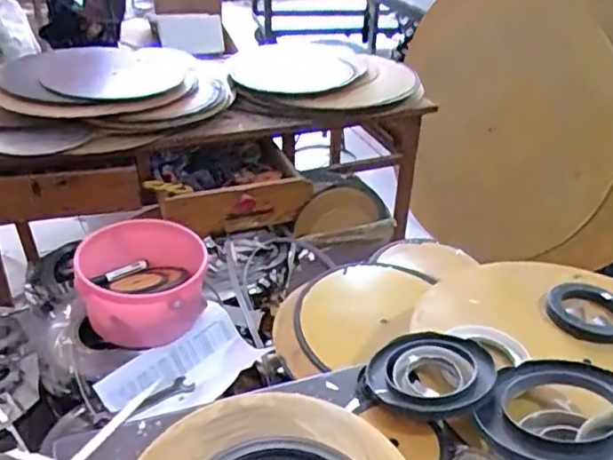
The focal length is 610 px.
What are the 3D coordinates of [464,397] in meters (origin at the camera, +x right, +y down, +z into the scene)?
(0.183, 0.194, 0.710)

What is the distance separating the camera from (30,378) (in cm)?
114.0

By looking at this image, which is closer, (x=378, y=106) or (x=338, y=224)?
(x=338, y=224)

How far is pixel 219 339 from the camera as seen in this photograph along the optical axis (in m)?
1.123

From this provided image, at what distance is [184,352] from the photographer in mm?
1051

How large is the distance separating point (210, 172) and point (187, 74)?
1.297 ft

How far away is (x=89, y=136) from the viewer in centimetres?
122.2

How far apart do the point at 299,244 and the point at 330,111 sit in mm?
347

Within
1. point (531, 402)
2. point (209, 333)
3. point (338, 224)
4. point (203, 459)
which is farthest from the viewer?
point (338, 224)

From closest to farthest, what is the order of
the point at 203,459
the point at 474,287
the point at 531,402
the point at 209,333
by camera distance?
the point at 203,459
the point at 531,402
the point at 474,287
the point at 209,333

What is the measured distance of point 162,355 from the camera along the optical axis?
3.347ft

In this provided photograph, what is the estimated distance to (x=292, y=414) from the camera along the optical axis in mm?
672

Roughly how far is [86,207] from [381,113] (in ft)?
2.459

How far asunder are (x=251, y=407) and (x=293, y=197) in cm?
73.5

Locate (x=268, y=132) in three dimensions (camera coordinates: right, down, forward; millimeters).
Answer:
(-89, -230, 1444)

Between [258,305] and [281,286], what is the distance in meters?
0.079

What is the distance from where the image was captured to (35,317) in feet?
4.198

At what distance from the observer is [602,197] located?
198.2cm

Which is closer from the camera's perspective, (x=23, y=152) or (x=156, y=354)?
(x=156, y=354)

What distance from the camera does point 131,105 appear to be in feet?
3.996

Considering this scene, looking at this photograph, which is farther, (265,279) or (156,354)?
(265,279)

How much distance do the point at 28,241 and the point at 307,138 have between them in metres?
1.152

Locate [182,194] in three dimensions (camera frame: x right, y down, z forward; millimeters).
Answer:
(-252, -73, 1245)
